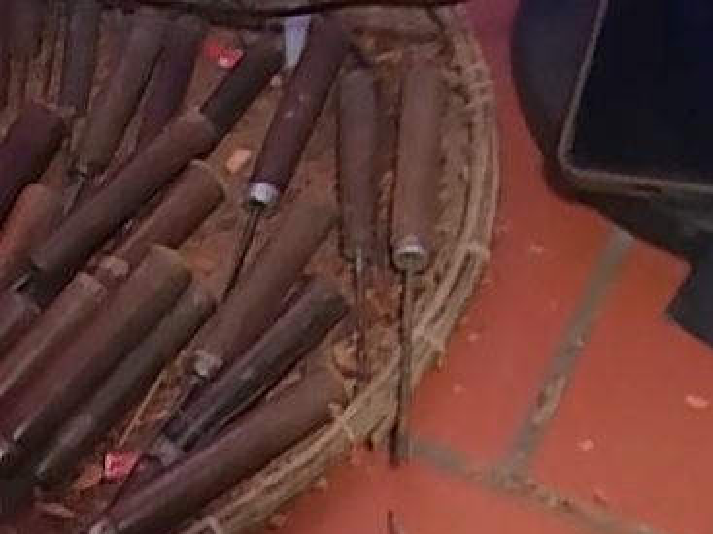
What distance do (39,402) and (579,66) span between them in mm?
274

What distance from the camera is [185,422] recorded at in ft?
1.545

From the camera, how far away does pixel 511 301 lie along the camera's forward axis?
50.6 cm

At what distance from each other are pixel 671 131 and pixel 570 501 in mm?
221

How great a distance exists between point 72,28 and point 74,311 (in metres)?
0.188

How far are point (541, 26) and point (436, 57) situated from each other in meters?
0.052

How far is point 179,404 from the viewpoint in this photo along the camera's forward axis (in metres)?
0.479

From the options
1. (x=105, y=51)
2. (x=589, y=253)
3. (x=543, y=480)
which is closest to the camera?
(x=543, y=480)

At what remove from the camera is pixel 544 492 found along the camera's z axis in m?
0.460

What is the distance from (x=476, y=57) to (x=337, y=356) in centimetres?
16.9

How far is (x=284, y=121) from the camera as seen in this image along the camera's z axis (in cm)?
56.3

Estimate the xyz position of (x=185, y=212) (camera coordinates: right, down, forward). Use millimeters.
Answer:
(-77, -25, 536)

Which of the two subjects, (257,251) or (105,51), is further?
(105,51)

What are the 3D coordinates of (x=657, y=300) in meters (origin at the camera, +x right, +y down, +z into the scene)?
(0.126, 0.014, 0.502)

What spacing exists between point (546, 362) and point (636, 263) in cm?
6.1

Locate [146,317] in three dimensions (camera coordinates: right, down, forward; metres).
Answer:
(-0.086, 0.021, 0.488)

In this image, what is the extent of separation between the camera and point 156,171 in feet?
1.749

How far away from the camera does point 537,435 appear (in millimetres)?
475

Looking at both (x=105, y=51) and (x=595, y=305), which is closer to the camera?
(x=595, y=305)

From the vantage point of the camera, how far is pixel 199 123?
1.753ft

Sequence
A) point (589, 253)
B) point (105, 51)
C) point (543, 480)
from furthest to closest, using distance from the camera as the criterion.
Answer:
point (105, 51)
point (589, 253)
point (543, 480)

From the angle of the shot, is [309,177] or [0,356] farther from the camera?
[309,177]

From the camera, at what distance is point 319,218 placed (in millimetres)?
527
